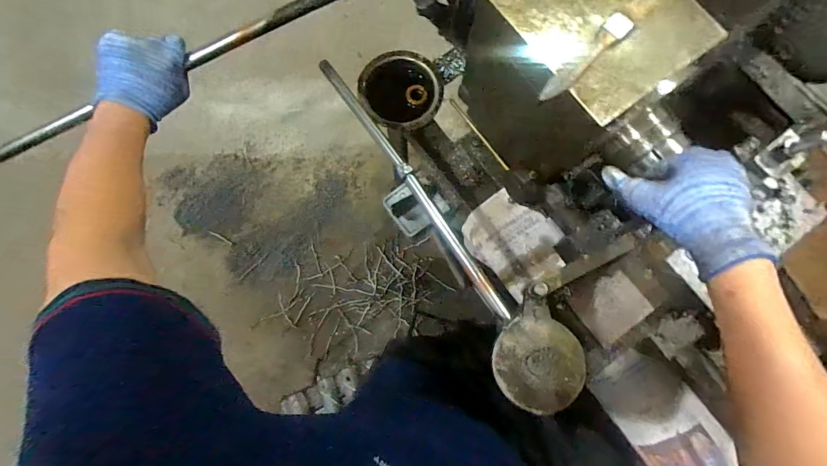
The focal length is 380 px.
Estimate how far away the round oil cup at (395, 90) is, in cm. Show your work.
Opposite edges: (357, 90), (444, 90)
True size: about 14.1 cm
Size in pixels = 444 - 357 = 87 px
Depth = focal length * true size / size in pixels = 380 * 14.1 / 87 = 61.6 cm
